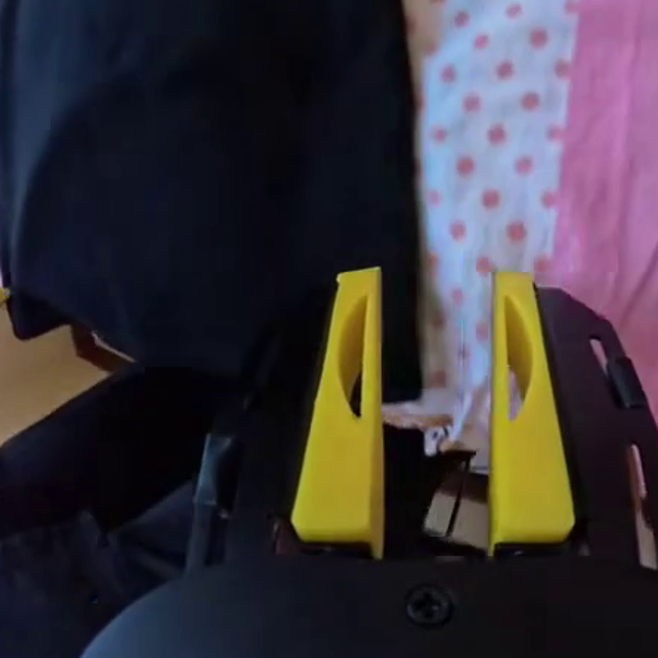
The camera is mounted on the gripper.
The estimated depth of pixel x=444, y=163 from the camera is 0.176 m.
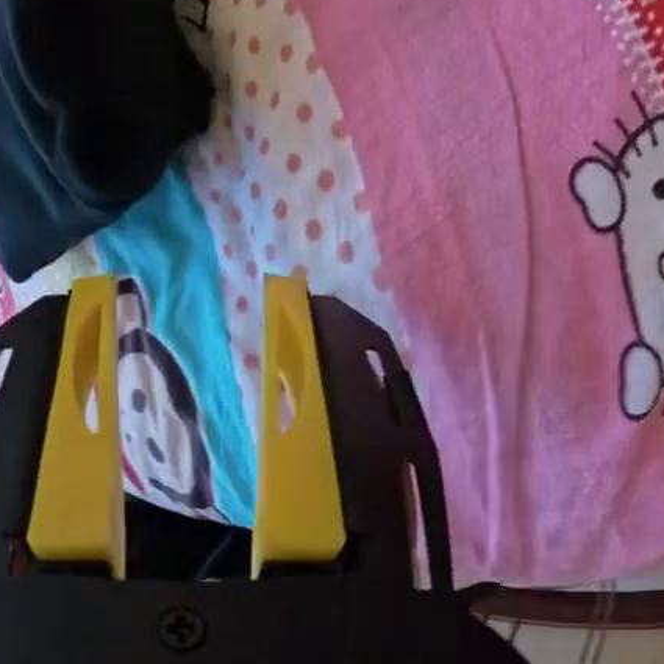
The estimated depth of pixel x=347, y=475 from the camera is 0.077 m.
